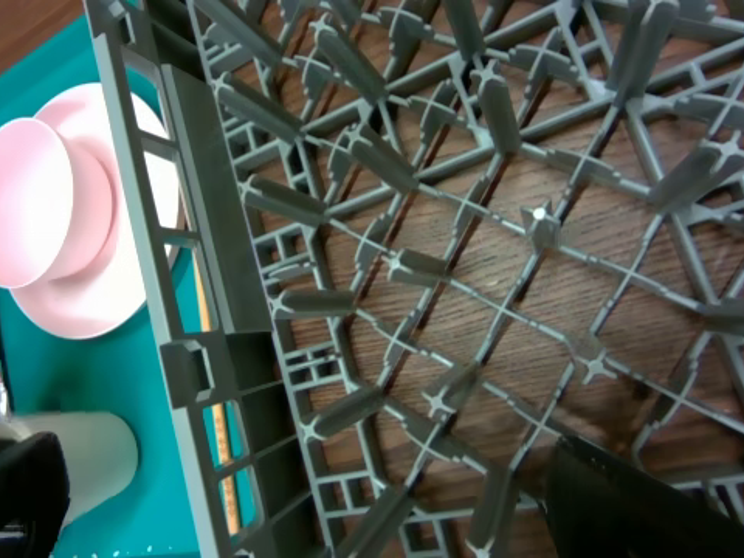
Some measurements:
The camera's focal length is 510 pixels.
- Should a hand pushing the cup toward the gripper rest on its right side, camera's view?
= no
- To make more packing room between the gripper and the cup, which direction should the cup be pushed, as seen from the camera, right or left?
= left
